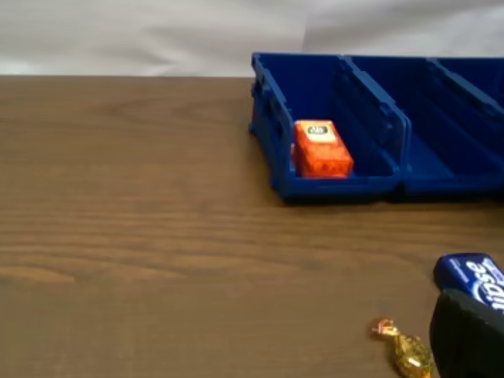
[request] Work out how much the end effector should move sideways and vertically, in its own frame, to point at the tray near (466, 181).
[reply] 21.2 cm to the right, 13.0 cm down
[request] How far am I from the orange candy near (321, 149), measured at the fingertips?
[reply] 31.9 cm
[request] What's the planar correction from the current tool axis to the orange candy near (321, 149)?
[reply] 8.6 cm to the right, 10.6 cm down
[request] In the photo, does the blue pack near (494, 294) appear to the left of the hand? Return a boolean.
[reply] False
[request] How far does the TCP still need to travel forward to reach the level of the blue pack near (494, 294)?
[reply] 16.3 cm
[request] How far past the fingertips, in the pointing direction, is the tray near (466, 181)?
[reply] 28.4 cm
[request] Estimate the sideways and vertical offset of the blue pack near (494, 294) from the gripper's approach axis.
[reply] 18.0 cm to the right, 14.4 cm down
